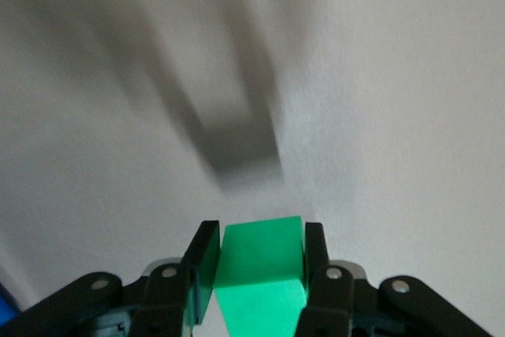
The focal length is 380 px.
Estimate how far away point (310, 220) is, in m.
0.220
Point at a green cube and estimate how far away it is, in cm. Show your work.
Position in the image: (259, 285)
Edges: (215, 283), (302, 278)
Size in the image = √((302 − 215)² + (283 − 278)²) = 87 px
Actual size ≈ 3.1 cm
Depth = focal length × actual size / size in the image = 380 × 3.1 / 87 = 13.5 cm
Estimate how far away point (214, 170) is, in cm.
19.7
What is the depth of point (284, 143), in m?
0.193
